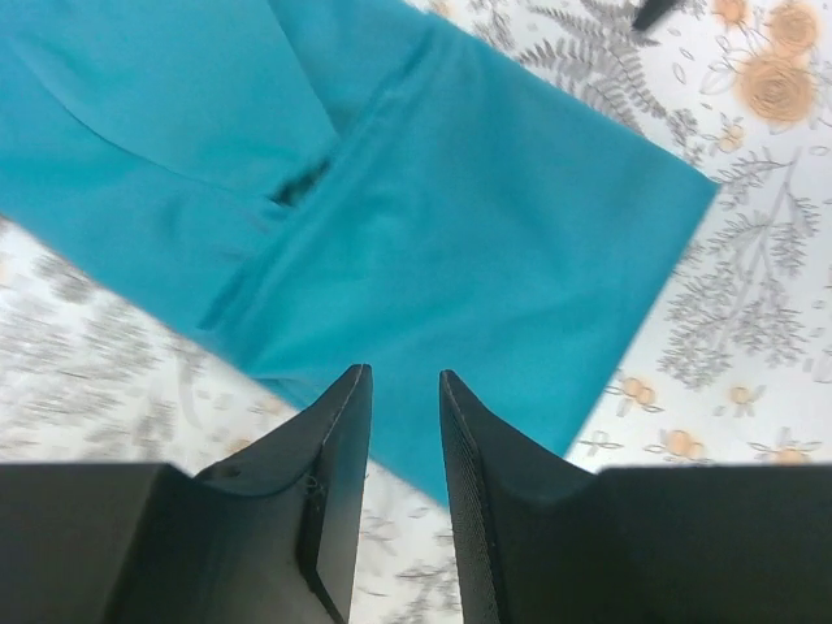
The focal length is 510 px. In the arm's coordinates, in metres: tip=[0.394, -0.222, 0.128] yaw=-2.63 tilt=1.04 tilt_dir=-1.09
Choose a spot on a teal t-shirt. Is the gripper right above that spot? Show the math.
Teal t-shirt: at (494, 234)
Going straight down, the gripper lands at: (392, 387)
Error right in the picture ≈ 0.053 m
Error up in the picture ≈ 0.079 m
Picture right, in the arm's axes = (cos(yaw), sin(yaw)) = (cos(-2.63), sin(-2.63)) = (-0.872, -0.490)
Picture up, in the arm's axes = (-sin(yaw), cos(yaw)) = (0.490, -0.872)
Move = error right * picture right + error up * picture up = 0.053 * (-0.872, -0.490) + 0.079 * (0.490, -0.872) = (-0.008, -0.095) m
Goal = tip + move = (0.394, -0.222) + (-0.008, -0.095) = (0.386, -0.317) m
Distance to move = sqrt((-0.008)^2 + (-0.095)^2) = 0.095 m
Lined up (within 0.02 m)? 0.095 >= 0.02, so no
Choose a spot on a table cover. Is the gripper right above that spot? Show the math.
Table cover: at (753, 260)
Going straight down, the gripper lands at: (392, 387)
Error right in the picture ≈ 0.198 m
Error up in the picture ≈ 0.070 m
Picture right, in the arm's axes = (cos(yaw), sin(yaw)) = (cos(-2.63), sin(-2.63)) = (-0.872, -0.490)
Picture up, in the arm's axes = (-sin(yaw), cos(yaw)) = (0.490, -0.872)
Move = error right * picture right + error up * picture up = 0.198 * (-0.872, -0.490) + 0.070 * (0.490, -0.872) = (-0.138, -0.158) m
Goal = tip + move = (0.394, -0.222) + (-0.138, -0.158) = (0.256, -0.380) m
Distance to move = sqrt((-0.138)^2 + (-0.158)^2) = 0.210 m
Lined up (within 0.02 m)? 0.210 >= 0.02, so no
